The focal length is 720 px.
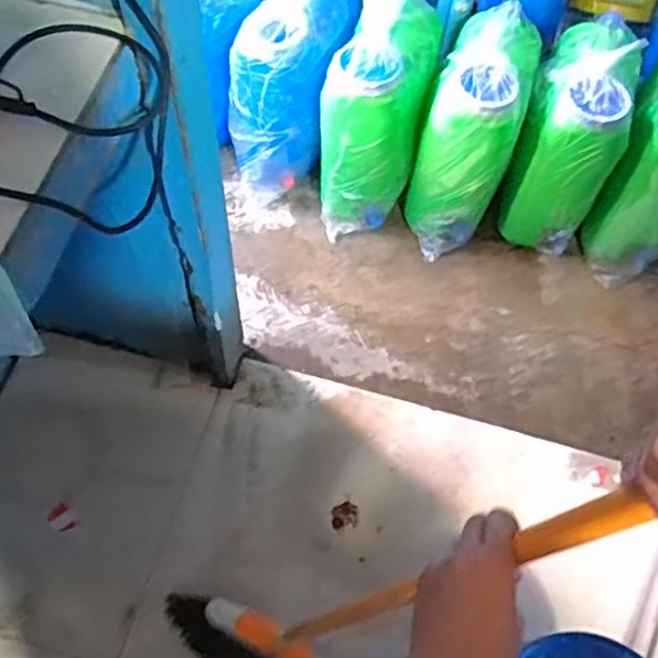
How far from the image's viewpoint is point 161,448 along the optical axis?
1.392 meters

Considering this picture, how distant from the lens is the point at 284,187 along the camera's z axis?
5.497 feet

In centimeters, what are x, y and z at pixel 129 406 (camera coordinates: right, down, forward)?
(-38.7, 15.0, 139.1)

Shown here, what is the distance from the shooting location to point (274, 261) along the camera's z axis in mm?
1657

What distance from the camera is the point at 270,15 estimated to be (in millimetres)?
1346

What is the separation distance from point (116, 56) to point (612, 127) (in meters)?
0.976

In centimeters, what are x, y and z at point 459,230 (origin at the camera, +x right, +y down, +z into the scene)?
(29.0, -21.9, 160.5)

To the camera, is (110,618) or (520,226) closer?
(110,618)

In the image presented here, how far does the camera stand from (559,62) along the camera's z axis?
1.430 m

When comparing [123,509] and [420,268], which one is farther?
[420,268]

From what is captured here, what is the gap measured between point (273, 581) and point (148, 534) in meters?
0.260

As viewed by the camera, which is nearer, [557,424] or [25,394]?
[25,394]

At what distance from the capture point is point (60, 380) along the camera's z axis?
1.374 metres

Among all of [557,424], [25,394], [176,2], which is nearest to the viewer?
[176,2]

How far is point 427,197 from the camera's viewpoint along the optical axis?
1553 mm

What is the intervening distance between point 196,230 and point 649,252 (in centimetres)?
107.0

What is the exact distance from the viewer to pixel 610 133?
1.332 meters

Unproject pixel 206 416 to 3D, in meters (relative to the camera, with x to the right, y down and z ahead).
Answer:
(-0.240, 0.171, 1.410)

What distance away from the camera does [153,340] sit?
4.462 feet

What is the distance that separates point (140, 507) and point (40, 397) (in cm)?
28.4

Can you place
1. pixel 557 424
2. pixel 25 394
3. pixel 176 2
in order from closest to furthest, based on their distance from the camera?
pixel 176 2 → pixel 25 394 → pixel 557 424

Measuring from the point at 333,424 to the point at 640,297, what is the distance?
778mm

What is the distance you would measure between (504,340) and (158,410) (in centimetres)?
74.5
